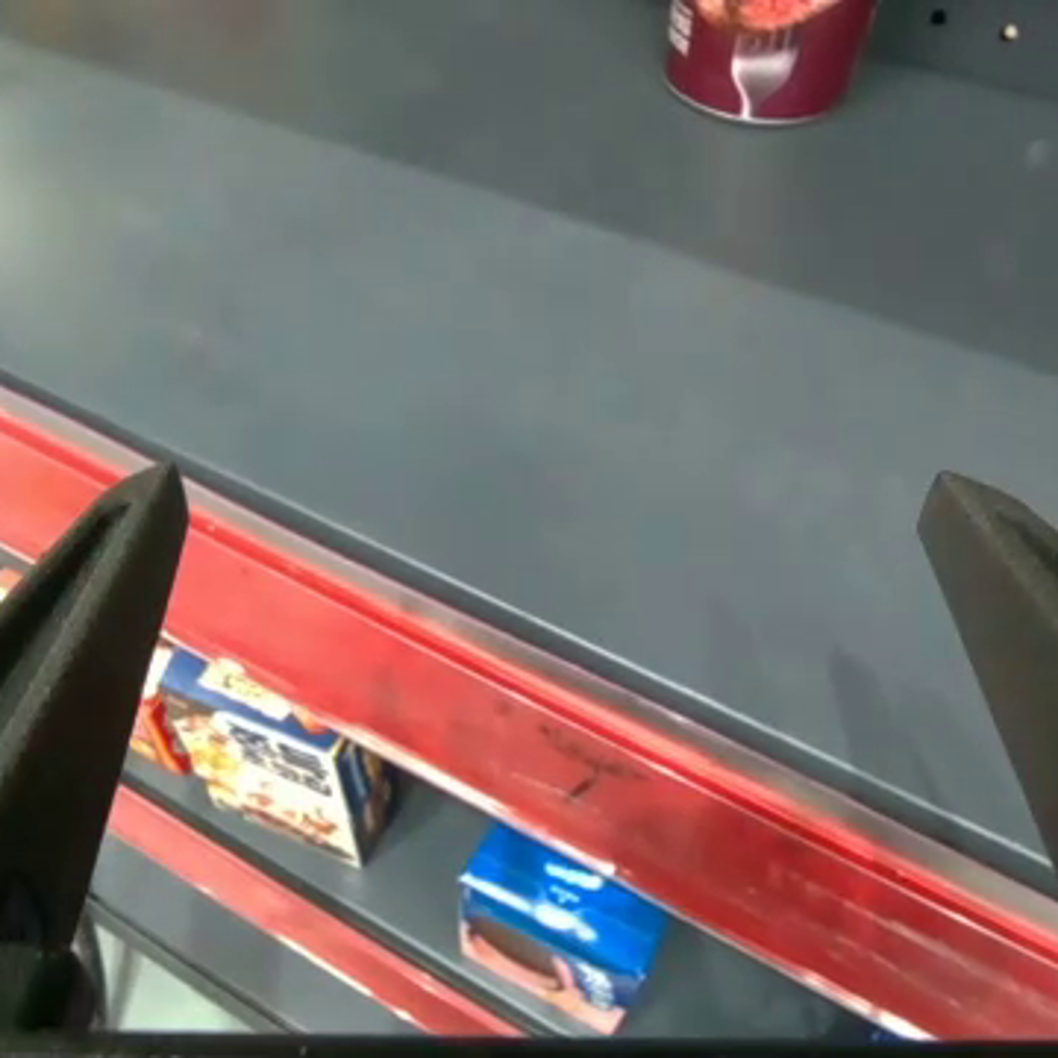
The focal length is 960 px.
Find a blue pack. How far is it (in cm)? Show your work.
Pixel: (559, 927)
Opposite edges: (462, 876), (644, 977)
Span in pixels = √((644 − 462)² + (977 − 876)²) = 208 px
Real span ≈ 9.2 cm
Depth = focal length × real span / span in pixels = 960 × 9.2 / 208 = 42.5 cm
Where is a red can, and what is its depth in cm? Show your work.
Pixel: (762, 54)
Opposite edges: (668, 61), (856, 61)
Span in pixels = 856 − 668 = 188 px
Real span ≈ 6.3 cm
Depth = focal length × real span / span in pixels = 960 × 6.3 / 188 = 32.2 cm
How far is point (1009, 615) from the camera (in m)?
0.103
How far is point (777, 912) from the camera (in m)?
0.188
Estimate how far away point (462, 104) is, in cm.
32.4
